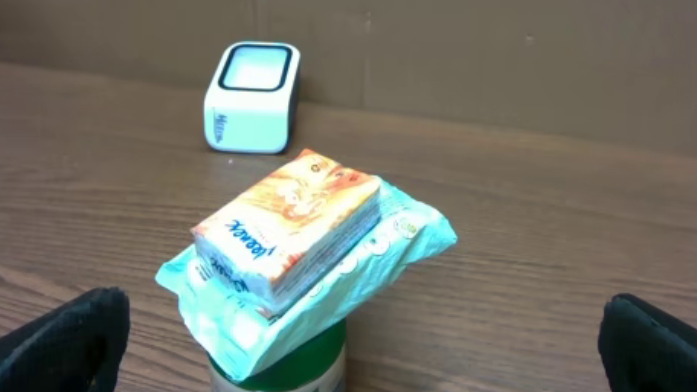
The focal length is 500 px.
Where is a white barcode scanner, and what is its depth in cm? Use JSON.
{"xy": [253, 90], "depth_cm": 52.7}
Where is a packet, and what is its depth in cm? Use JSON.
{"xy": [246, 336], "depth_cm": 19.4}
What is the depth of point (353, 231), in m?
0.220
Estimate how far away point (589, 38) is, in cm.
55.7
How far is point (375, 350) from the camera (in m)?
0.310
